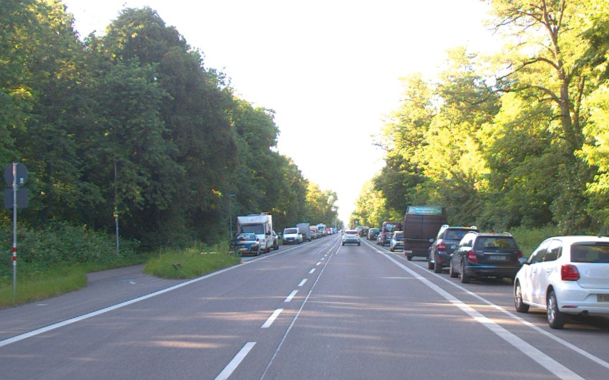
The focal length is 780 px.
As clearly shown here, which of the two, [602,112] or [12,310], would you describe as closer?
[12,310]

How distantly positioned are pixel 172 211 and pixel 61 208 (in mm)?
10137

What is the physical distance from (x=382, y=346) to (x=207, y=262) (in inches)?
790

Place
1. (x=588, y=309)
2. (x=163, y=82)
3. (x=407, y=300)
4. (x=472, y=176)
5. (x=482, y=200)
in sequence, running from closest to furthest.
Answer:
(x=588, y=309)
(x=407, y=300)
(x=163, y=82)
(x=482, y=200)
(x=472, y=176)

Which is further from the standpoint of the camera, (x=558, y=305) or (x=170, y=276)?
(x=170, y=276)

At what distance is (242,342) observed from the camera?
10547 millimetres

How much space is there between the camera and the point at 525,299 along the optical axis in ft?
47.8

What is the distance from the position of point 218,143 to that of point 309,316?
37902 mm

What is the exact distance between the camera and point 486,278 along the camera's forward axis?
24667mm

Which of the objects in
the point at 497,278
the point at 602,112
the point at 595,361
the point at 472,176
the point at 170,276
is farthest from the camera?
the point at 472,176

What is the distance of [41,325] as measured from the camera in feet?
45.3

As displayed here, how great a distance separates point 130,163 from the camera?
42262 millimetres

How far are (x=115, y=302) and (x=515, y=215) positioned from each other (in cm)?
3924

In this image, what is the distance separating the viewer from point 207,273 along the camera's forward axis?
94.4 ft

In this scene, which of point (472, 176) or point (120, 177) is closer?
point (120, 177)

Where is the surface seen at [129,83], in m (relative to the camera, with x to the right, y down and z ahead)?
(-9.48, -5.54, 43.67)

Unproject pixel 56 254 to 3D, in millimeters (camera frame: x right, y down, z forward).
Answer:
(-10208, 2561, 32917)

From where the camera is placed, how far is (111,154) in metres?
42.3

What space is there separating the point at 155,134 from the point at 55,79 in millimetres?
6173

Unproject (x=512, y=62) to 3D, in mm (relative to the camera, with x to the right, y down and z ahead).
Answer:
(9765, -5733, 36387)

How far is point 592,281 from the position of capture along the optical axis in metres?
11.9

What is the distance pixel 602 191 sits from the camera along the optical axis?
104 ft

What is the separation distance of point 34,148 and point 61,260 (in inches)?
555
